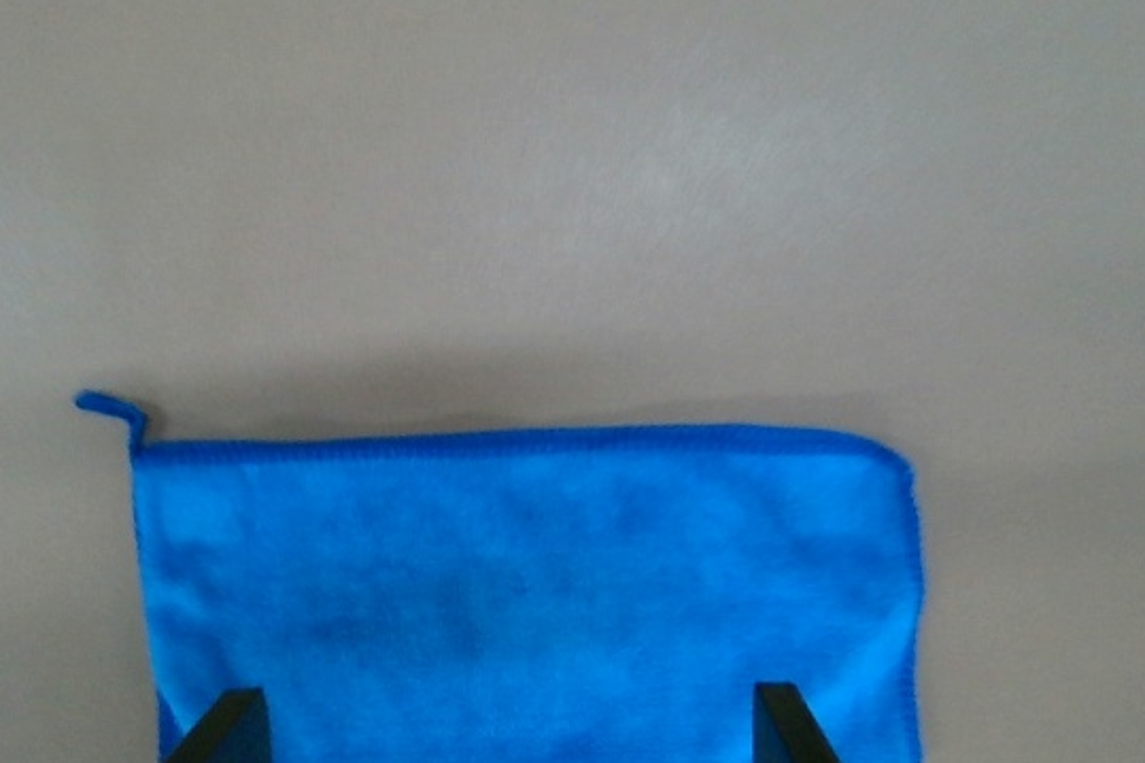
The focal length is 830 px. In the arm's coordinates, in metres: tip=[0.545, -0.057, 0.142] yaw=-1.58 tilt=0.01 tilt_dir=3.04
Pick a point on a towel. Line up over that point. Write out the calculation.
Towel: pixel (517, 613)
Where the gripper would land: (533, 516)
Offset right in the picture ≈ -0.007 m
Offset up in the picture ≈ -0.037 m
Picture right, in the arm's axes = (cos(yaw), sin(yaw)) = (cos(-1.58), sin(-1.58)) = (-0.009, -1.000)
Picture up, in the arm's axes = (-sin(yaw), cos(yaw)) = (1.000, -0.009)
Move = offset right × picture right + offset up × picture up = -0.007 × (-0.009, -1.000) + (-0.037) × (1.000, -0.009) = (-0.037, 0.007) m
New position = tip + move = (0.545, -0.057) + (-0.037, 0.007) = (0.508, -0.050) m
Distance to move = √((-0.037)² + 0.007²) = 0.038 m
Lined up to begin with (within 0.02 m)? 0.038 ≥ 0.02, so no
